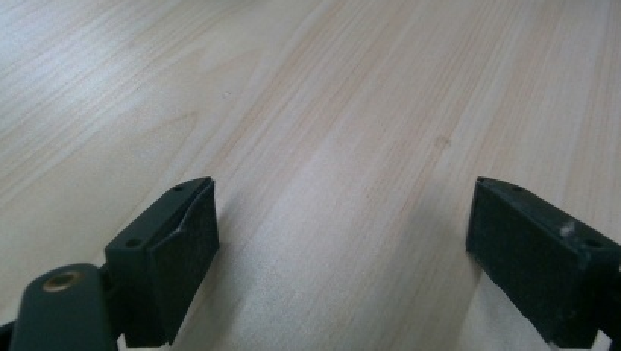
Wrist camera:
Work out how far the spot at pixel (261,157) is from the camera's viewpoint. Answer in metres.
0.121m
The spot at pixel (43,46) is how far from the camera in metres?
0.148m
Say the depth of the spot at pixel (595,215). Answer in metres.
0.110m
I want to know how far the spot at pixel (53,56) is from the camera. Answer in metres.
0.145m
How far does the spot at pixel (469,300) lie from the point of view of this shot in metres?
0.097m
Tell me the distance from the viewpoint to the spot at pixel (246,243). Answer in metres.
0.105m
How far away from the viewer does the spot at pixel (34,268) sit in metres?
0.101m
